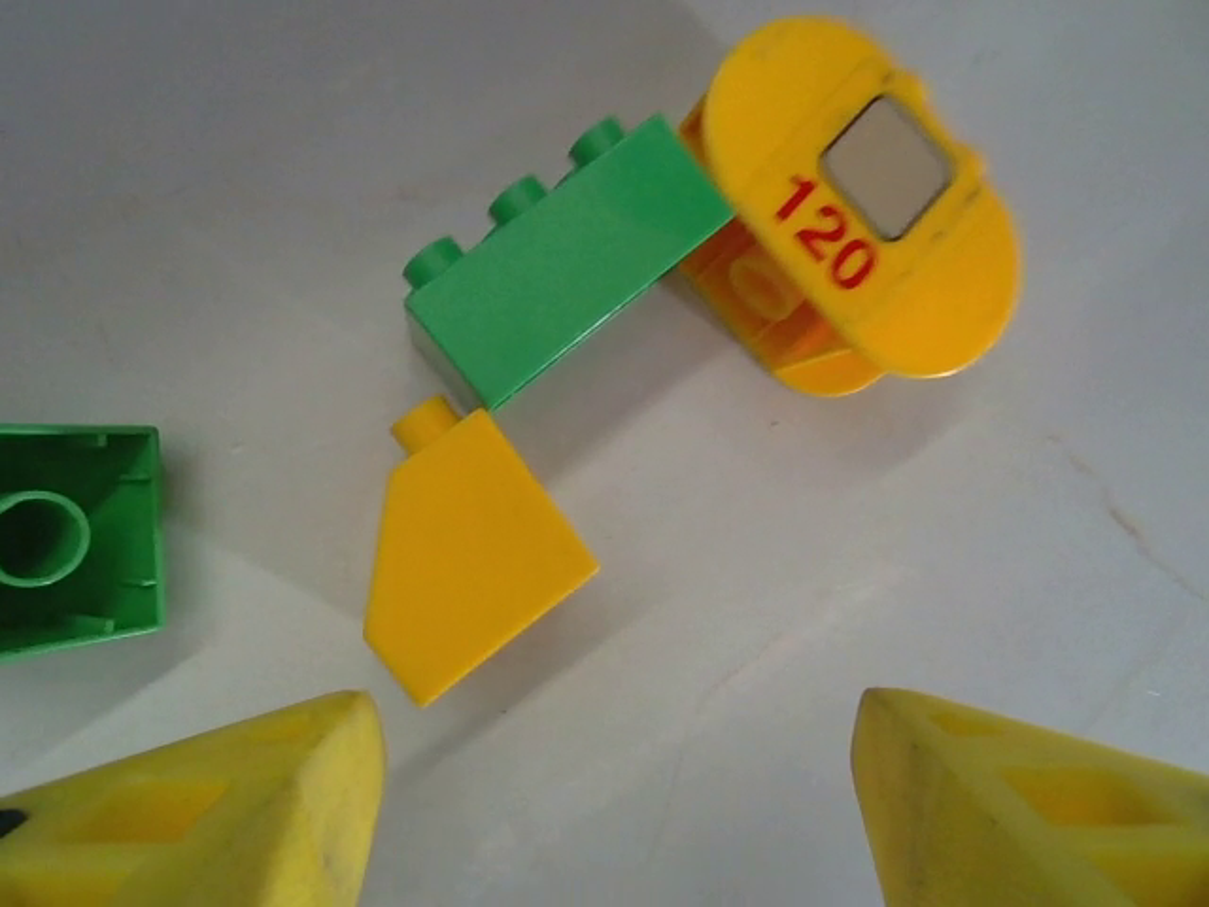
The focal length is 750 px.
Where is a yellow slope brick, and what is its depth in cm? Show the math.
Pixel: (475, 548)
Opposite edges: (369, 598), (529, 473)
Size in pixels = √((529 − 369)² + (598 − 473)²) = 203 px
Real size ≈ 2.8 cm
Distance = focal length × real size ÷ size in pixels = 750 × 2.8 ÷ 203 = 10.3 cm
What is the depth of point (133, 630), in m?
0.108
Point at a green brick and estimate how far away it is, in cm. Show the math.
Pixel: (569, 256)
Opposite edges: (509, 190), (606, 321)
Size in pixels = √((606 − 509)² + (321 − 190)²) = 163 px
Real size ≈ 2.4 cm
Distance = focal length × real size ÷ size in pixels = 750 × 2.4 ÷ 163 = 11.0 cm
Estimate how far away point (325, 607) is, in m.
0.128
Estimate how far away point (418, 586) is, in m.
0.101
